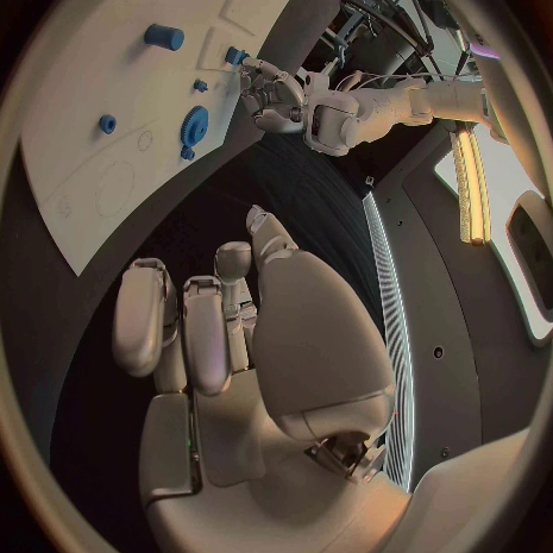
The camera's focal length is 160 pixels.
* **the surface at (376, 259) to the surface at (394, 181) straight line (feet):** 4.4
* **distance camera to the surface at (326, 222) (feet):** 4.4
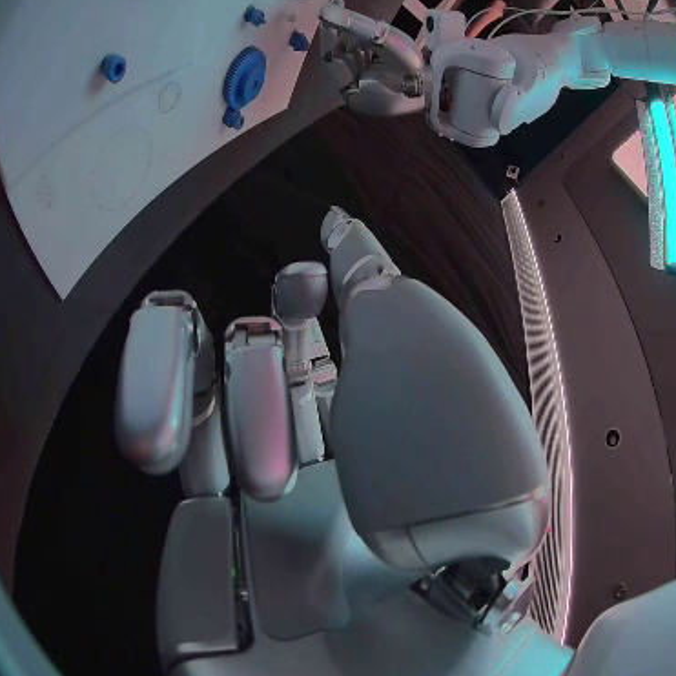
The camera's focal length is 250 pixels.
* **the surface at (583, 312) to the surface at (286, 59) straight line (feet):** 5.9
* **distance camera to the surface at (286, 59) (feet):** 0.8
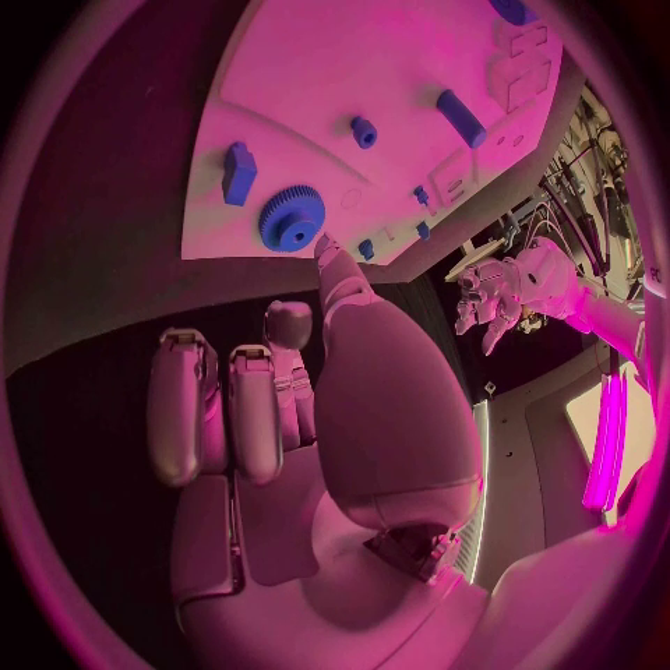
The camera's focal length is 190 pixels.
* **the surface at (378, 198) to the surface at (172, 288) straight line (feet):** 0.8
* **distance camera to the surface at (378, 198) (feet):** 0.6
